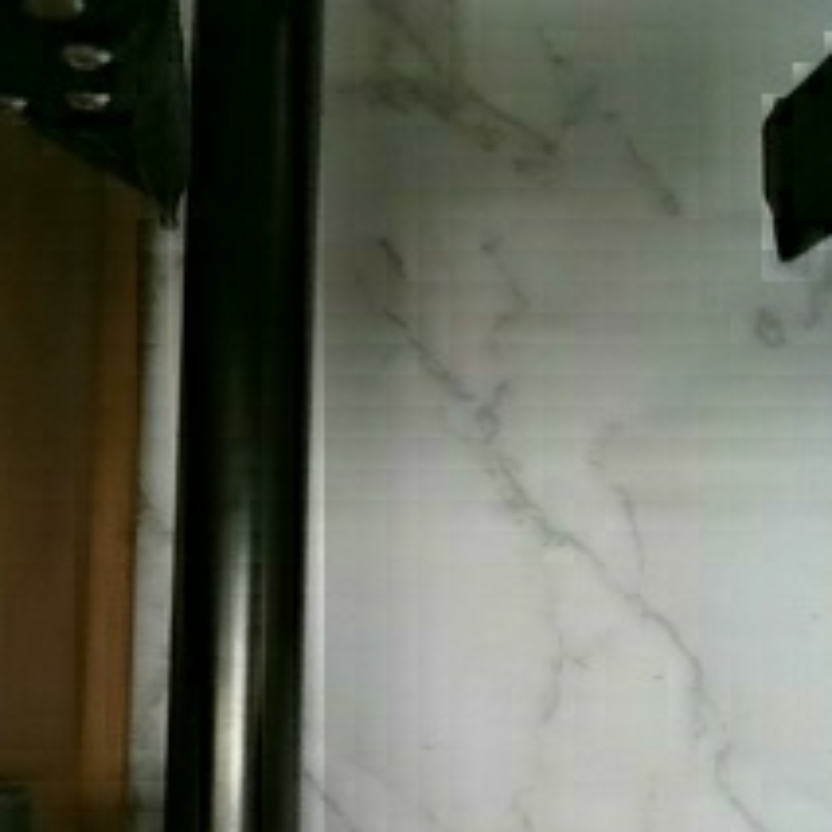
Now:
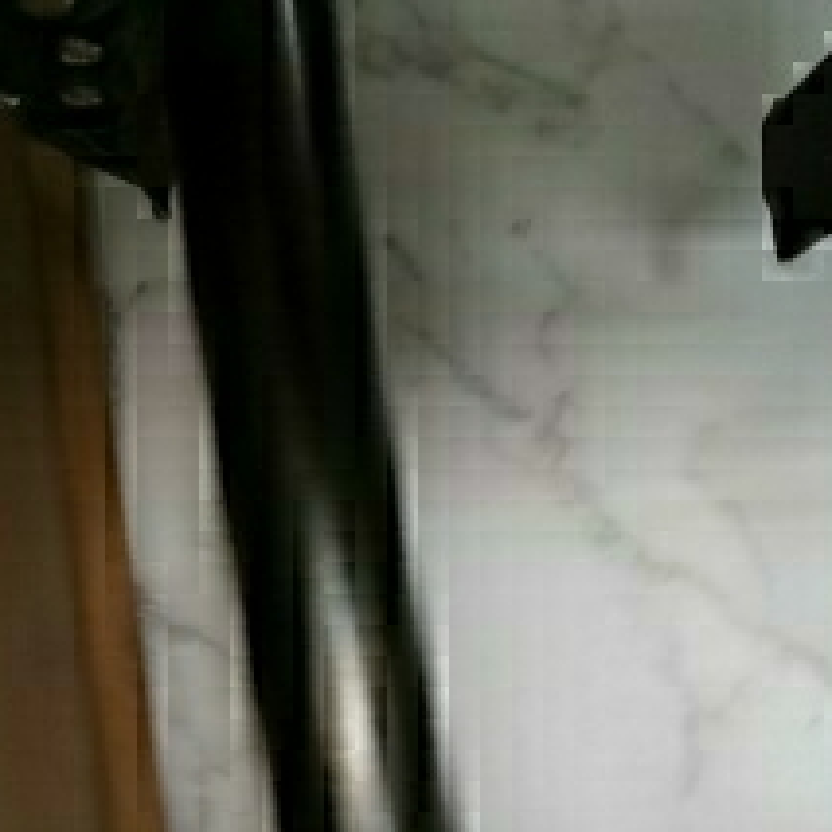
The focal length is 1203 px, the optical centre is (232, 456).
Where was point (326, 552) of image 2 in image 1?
[231, 450]
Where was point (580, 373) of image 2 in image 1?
[517, 368]
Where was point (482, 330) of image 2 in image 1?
[445, 322]
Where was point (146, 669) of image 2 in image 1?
[136, 555]
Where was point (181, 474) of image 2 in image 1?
hidden
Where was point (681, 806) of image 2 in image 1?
[541, 730]
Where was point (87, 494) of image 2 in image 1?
[108, 407]
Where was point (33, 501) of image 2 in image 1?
[58, 401]
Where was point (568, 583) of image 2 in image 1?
[480, 537]
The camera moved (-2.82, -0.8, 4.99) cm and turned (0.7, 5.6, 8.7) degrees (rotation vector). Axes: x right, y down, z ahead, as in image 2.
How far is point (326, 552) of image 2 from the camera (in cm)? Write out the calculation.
Match in image 1: (231, 450)
Lens distortion: small
Without the rotation = (231, 450) rotated by (-0.7, -5.6, -8.7) degrees = (114, 474)
Shift in x = 114 - 326 = -212 px
Pixels from centre = 114 - 232 = -118 px
Depth = (focal length · move right - pixels from centre · move ahead) / shift = (1203 · (-2.82) - (-118) · 4.99) / (-212) = (-3392.46 - (-588.82)) / (-212) = -2803.64 / (-212) = 13.2 cm
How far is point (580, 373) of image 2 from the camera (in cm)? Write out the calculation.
Match in image 1: (517, 368)
Lens distortion: small
Without the rotation = (517, 368) rotated by (-0.7, -5.6, -8.7) degrees = (380, 352)
Shift in x = 380 - 580 = -200 px
Pixels from centre = 380 - 232 = 148 px
Depth = (focal length · move right - pixels from centre · move ahead) / shift = (1203 · (-2.82) - 148 · 4.99) / (-200) = (-3392.46 - 738.52) / (-200) = -4130.98 / (-200) = 20.7 cm
